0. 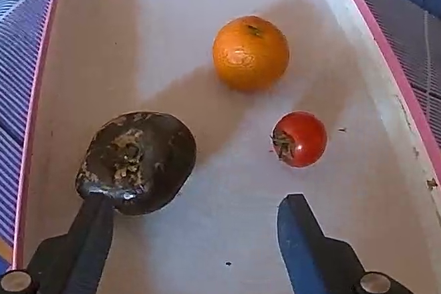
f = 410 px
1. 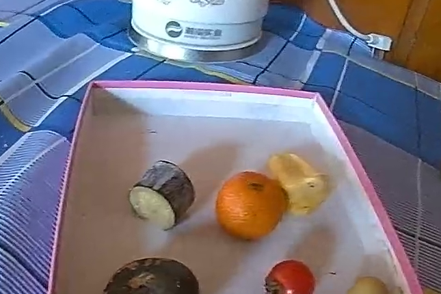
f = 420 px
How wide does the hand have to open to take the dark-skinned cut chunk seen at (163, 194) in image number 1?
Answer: About 3.3 cm, judging by the image.
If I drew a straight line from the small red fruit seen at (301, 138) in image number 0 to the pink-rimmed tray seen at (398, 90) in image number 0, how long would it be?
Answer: approx 7.3 cm
